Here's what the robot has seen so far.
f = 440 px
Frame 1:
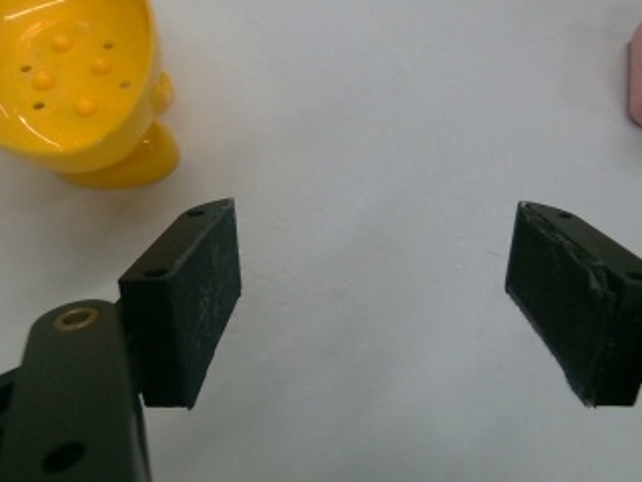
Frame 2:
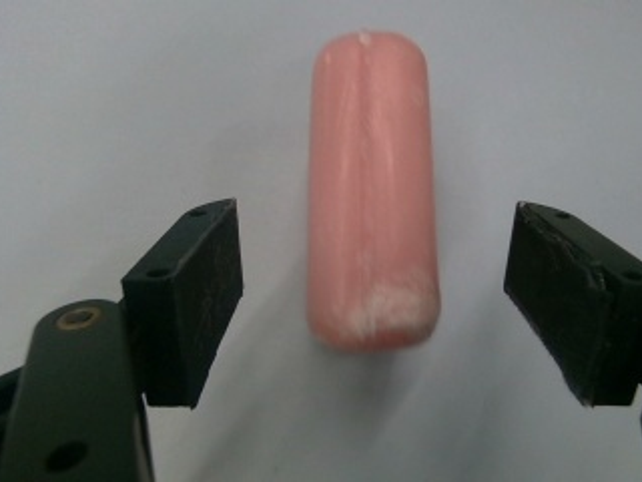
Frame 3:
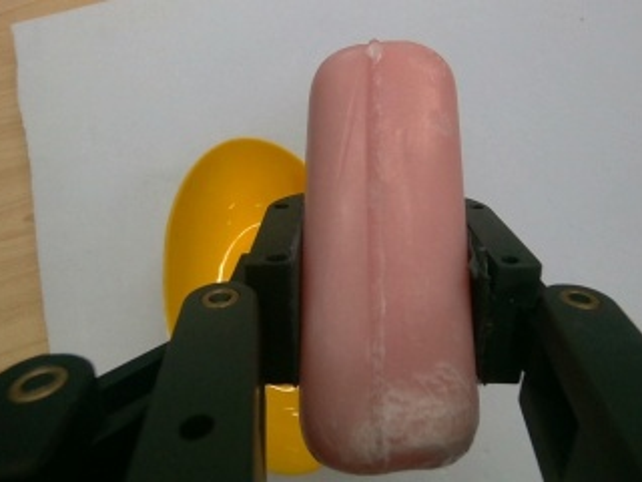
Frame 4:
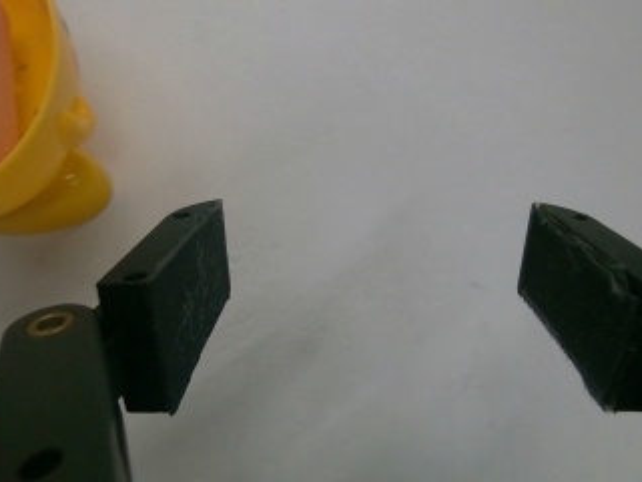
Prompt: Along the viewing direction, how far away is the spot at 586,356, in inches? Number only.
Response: 3.2

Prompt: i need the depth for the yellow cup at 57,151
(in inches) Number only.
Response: 5.0

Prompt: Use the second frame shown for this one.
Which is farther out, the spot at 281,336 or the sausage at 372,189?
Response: spot at 281,336

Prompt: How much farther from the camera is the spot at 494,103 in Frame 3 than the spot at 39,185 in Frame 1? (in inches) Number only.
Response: 2.9

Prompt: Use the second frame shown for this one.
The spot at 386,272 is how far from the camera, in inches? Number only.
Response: 3.6

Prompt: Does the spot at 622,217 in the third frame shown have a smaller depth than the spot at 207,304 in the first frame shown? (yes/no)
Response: no

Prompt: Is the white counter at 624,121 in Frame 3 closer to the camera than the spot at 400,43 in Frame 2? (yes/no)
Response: no

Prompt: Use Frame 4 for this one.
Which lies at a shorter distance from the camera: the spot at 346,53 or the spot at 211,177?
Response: spot at 211,177

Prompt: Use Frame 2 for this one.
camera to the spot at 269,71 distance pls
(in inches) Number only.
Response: 6.4

